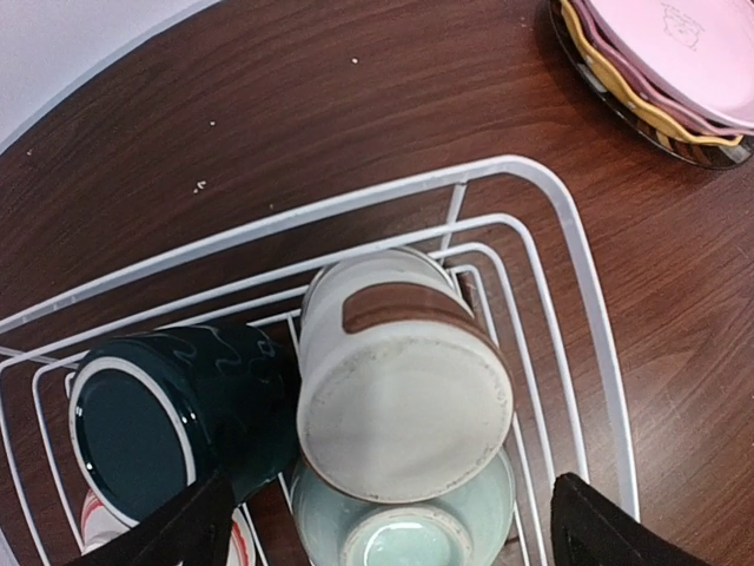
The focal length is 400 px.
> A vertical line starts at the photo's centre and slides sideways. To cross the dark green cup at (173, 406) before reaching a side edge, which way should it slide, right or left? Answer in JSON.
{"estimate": "left"}
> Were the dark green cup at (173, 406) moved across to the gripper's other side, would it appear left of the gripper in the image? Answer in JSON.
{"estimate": "no"}
